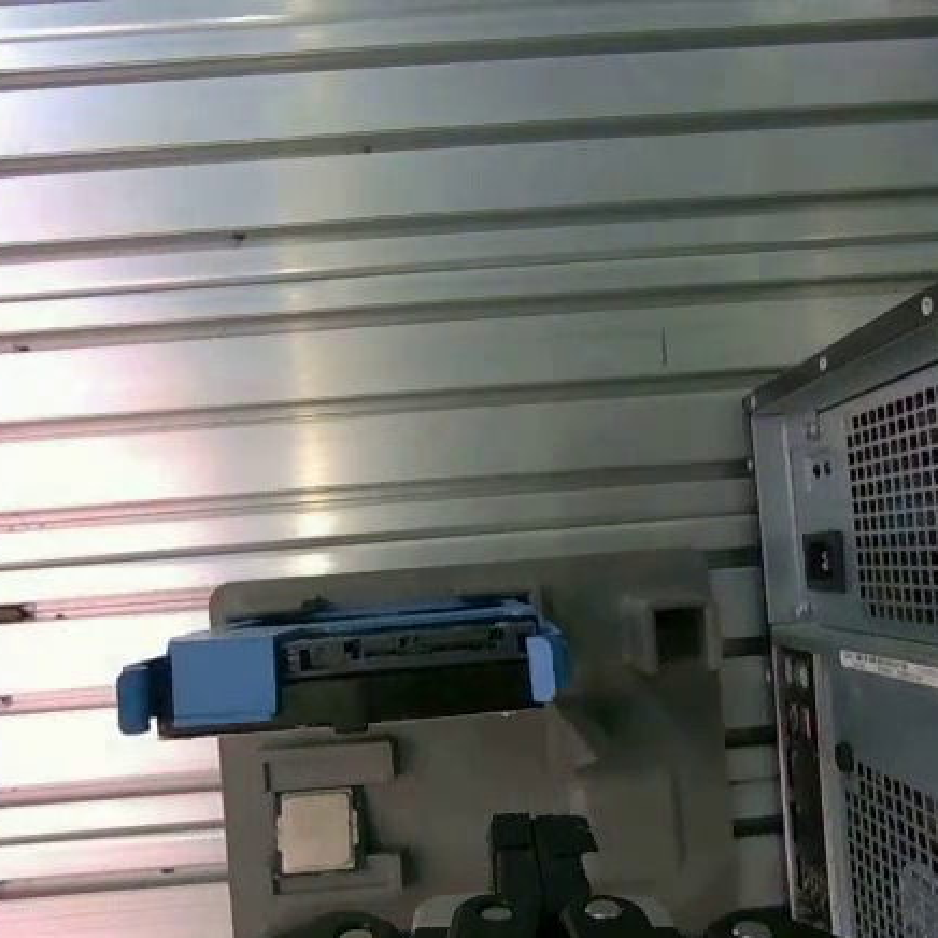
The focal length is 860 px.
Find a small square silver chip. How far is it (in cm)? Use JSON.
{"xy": [315, 827], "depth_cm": 35.5}
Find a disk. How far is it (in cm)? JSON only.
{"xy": [366, 657], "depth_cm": 22.2}
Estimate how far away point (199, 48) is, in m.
0.387
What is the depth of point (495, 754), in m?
0.367
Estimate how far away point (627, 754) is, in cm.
37.0
